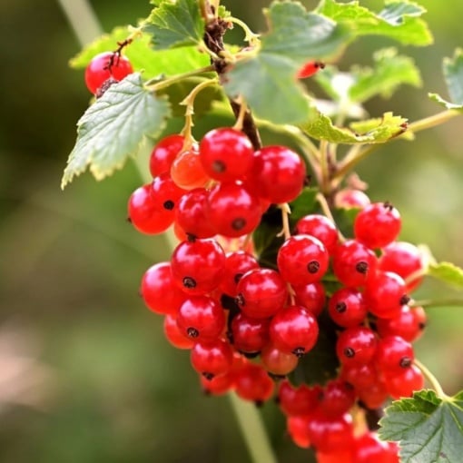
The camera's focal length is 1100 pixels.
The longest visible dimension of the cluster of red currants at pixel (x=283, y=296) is 7 centimeters.
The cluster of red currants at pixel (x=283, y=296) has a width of 4 centimeters.
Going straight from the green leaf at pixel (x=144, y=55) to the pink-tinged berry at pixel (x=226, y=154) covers 6 centimeters.
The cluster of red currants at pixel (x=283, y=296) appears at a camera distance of 18 centimeters.
